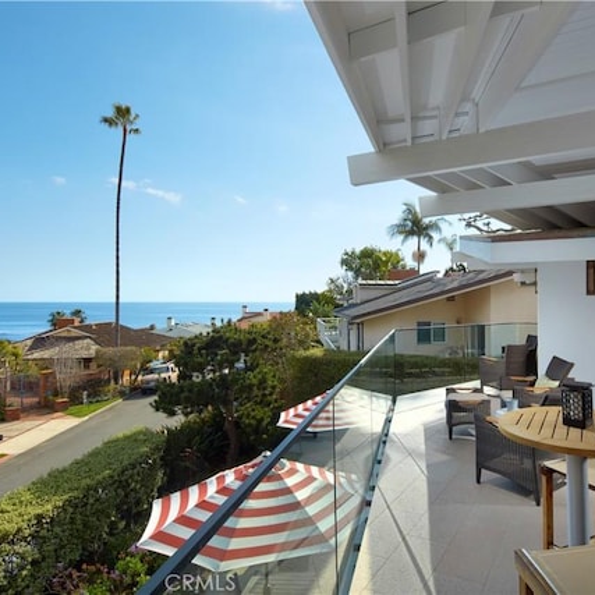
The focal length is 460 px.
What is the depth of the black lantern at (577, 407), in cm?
261.3
